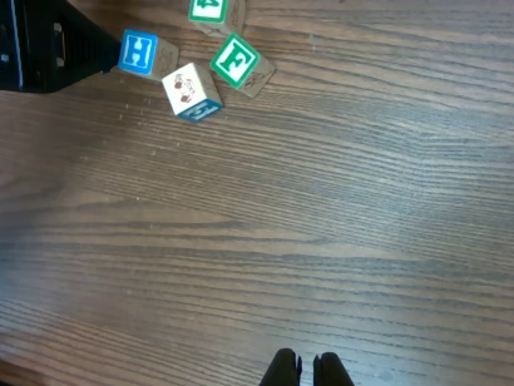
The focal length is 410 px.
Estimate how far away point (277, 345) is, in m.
0.329
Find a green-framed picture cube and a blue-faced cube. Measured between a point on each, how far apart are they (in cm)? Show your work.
Green-framed picture cube: pixel (241, 67), depth ≈ 29.2 cm
Blue-faced cube: pixel (149, 54), depth ≈ 30.1 cm
Difference in the image plane ≈ 7.1 cm
Depth difference = 30.1 - 29.2 = 0.9 cm
Straight-line distance = sqrt(difference in the image plane^2 + depth difference^2) = sqrt(7.1^2 + 0.9^2) = 7.2 cm
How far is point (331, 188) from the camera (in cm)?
31.2
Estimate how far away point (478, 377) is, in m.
0.292
